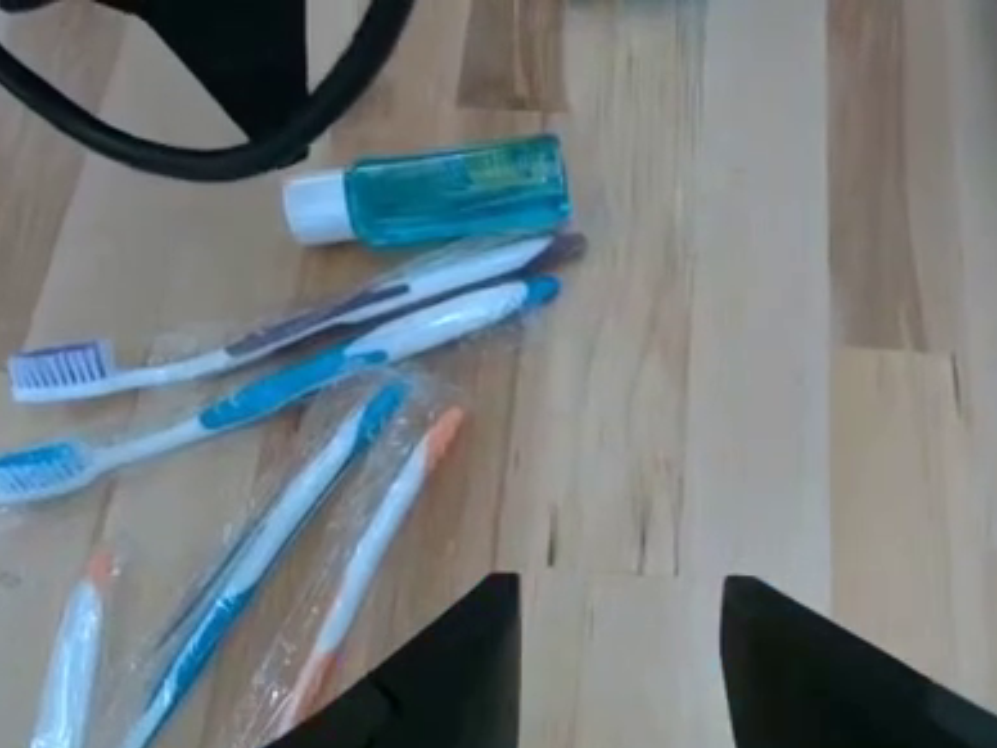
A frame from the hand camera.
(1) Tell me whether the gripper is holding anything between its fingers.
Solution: No, it's empty.
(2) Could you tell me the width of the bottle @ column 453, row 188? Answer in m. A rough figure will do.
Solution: 0.03 m.
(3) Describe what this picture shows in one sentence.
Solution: Several plastic-wrapped toothbrushes and a small bottle of blue-green liquid with a white cap lie on a wooden surface, with dark gripper fingers at the bottom edge and a black curved object at the top left.
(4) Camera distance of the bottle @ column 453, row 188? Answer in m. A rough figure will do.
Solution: 0.27 m.
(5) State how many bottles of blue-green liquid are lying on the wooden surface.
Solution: One bottle
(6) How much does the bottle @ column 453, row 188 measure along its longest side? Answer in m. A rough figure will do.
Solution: 0.09 m.
